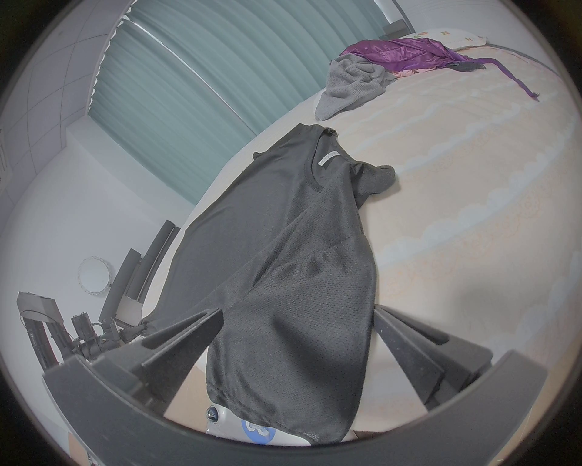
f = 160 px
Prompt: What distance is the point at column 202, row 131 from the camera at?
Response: 145.0 centimeters

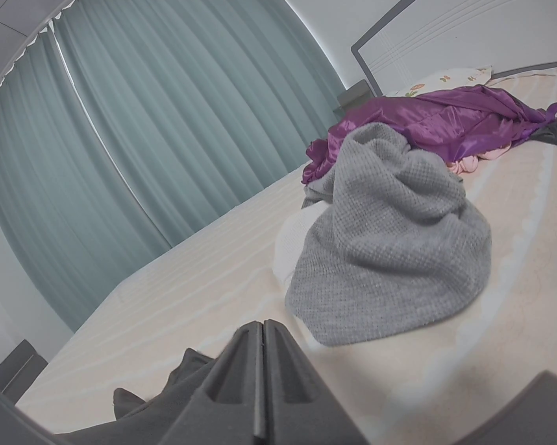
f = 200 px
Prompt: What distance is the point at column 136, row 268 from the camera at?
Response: 132.9 centimeters

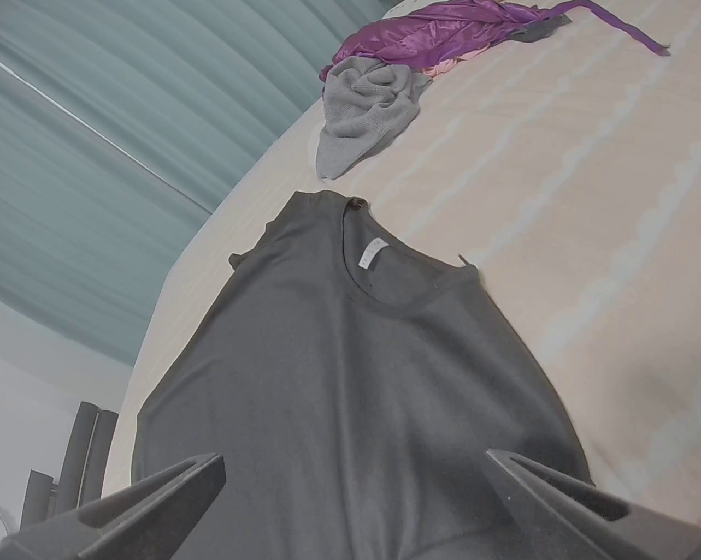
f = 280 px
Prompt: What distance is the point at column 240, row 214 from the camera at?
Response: 77.7 centimeters

